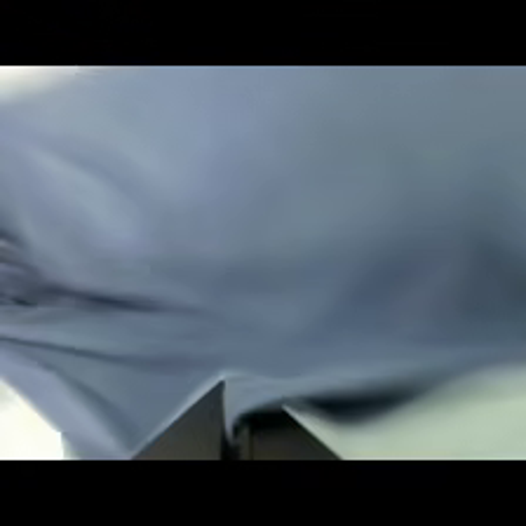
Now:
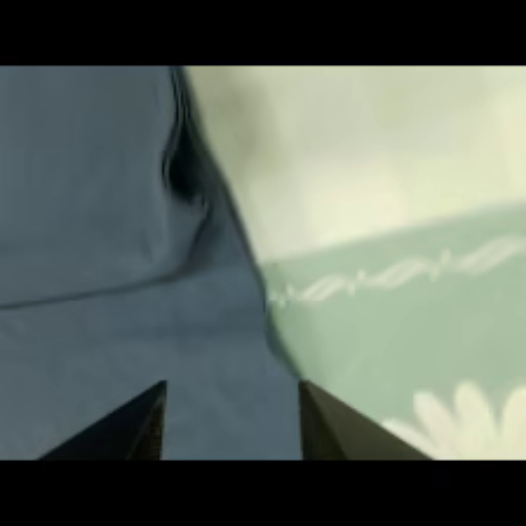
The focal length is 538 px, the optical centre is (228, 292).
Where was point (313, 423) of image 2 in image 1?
on the gripper
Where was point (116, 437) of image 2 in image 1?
on the gripper
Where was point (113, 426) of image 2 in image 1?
on the gripper
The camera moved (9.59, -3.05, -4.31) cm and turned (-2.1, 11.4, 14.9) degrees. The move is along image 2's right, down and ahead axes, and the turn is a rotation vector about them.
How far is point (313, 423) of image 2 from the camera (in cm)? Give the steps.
In image 1: it moves with the camera, so can't triangulate
Depth by eye ~ 17.5 cm
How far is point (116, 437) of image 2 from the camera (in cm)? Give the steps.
In image 1: it moves with the camera, so can't triangulate
Depth by eye ~ 14.2 cm
